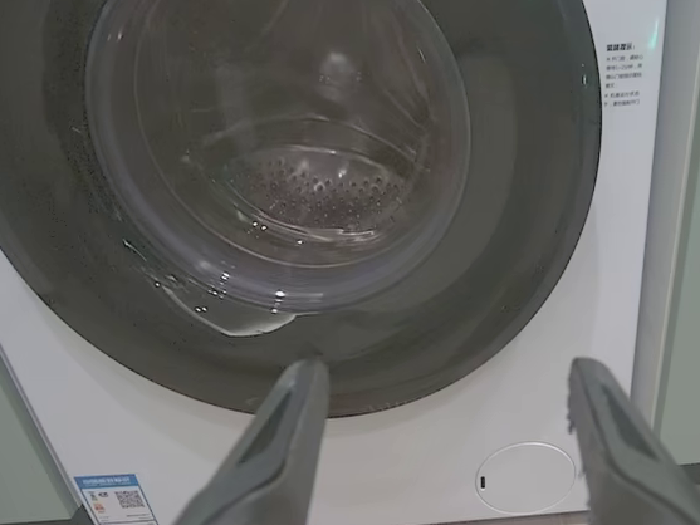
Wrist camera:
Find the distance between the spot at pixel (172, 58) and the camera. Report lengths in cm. 52.2 cm
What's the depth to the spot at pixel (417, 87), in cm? 49.3 cm
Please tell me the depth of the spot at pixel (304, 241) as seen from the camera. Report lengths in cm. 57.7 cm
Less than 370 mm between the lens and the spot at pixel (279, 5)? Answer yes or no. No
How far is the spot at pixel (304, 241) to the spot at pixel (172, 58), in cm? 17.8 cm
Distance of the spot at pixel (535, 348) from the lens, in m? 0.571 m
